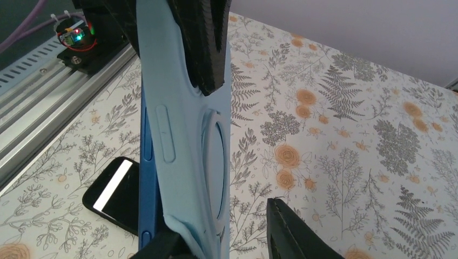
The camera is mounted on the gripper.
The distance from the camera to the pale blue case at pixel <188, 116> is 73 millimeters.
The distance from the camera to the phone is 282 millimeters.
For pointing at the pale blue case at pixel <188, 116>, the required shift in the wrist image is up.
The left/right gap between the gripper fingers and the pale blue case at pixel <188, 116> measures 15 millimeters to the left.
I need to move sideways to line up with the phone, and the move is 152 millimeters to the left.
